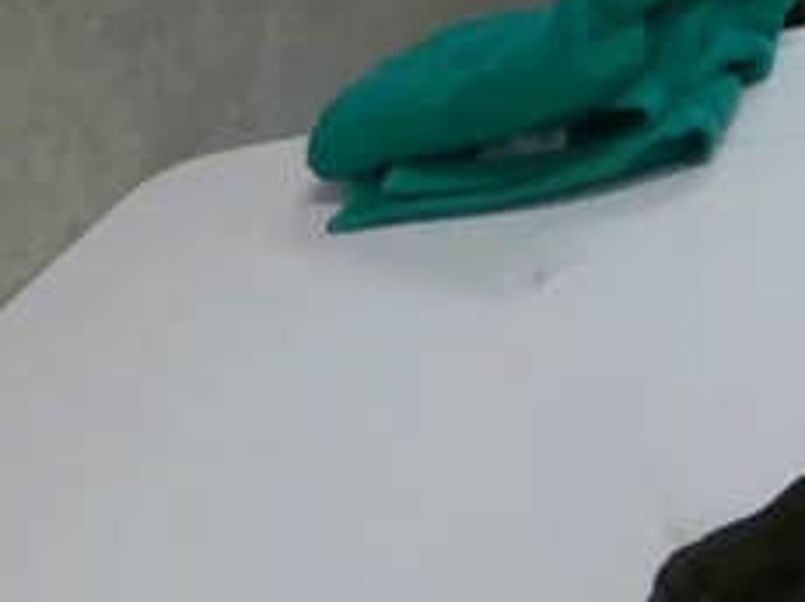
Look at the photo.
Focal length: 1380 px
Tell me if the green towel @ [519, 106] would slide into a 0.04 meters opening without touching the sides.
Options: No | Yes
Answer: No
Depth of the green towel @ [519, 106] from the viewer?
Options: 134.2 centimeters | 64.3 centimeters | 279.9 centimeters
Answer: 64.3 centimeters
